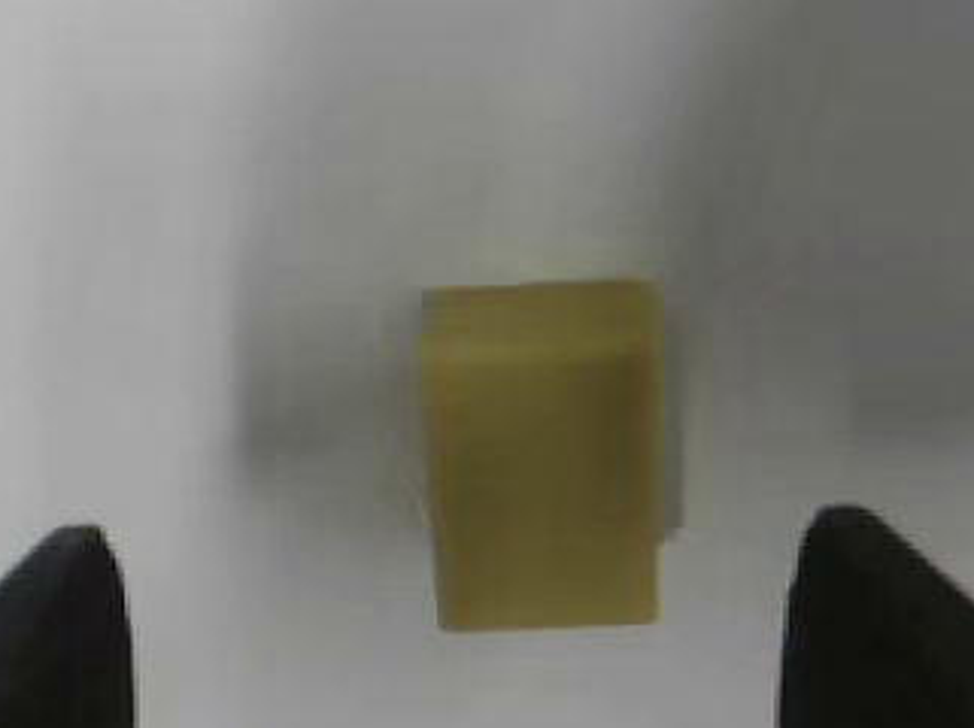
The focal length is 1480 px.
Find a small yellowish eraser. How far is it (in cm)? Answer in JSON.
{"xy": [541, 374], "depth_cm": 12.6}
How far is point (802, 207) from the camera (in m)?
0.130
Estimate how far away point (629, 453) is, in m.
0.130
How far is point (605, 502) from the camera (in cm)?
13.2
